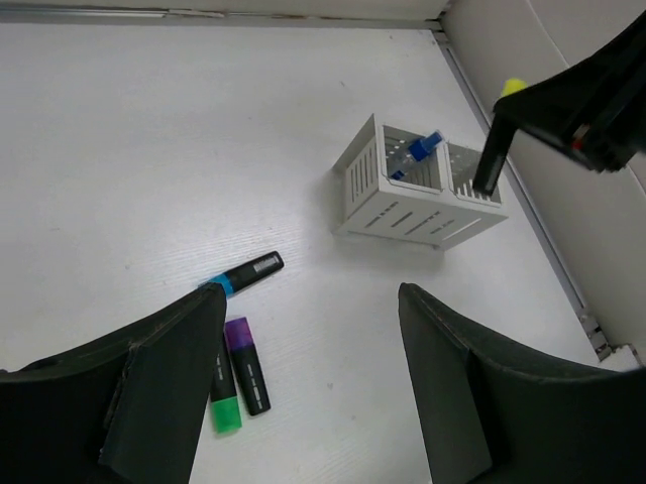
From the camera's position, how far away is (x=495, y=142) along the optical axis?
0.345 metres

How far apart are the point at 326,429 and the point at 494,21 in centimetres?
77.0

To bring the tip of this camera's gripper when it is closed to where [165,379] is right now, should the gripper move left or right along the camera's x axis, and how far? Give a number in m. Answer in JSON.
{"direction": "left", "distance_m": 0.032}

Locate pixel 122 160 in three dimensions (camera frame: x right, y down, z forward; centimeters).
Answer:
(-24.0, -10.3, 46.4)

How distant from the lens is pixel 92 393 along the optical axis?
6.5 cm

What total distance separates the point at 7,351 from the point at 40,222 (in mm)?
131

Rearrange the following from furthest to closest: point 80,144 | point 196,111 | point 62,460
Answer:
point 196,111 → point 80,144 → point 62,460

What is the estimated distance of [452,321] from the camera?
0.101 metres

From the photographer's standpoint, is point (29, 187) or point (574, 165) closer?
point (29, 187)

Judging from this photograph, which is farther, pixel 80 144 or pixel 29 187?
pixel 80 144

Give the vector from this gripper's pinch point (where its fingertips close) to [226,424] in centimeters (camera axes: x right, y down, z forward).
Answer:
(-9.5, 16.3, 25.0)

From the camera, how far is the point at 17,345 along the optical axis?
367mm

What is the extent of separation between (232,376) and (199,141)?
296 millimetres

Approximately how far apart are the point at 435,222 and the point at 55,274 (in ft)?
1.417

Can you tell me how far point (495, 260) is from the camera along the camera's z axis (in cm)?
64.0

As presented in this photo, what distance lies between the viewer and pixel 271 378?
0.445 meters

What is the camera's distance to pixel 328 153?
58.2 cm

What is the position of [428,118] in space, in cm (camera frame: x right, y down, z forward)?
(18.0, -22.7, 69.3)

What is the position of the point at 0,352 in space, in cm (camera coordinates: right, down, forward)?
(-30.1, 9.7, 36.1)

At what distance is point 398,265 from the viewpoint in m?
0.562

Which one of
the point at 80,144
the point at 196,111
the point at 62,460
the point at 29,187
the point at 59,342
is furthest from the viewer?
the point at 196,111

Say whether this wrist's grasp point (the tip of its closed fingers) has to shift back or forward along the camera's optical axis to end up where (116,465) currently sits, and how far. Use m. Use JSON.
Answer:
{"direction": "back", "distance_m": 0.075}

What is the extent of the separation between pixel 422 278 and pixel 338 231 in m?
0.143

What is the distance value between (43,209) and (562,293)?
2.515 feet

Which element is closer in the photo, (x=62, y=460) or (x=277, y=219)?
(x=62, y=460)

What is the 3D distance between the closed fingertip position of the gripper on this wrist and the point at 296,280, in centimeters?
34.8

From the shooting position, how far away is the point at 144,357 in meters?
0.083
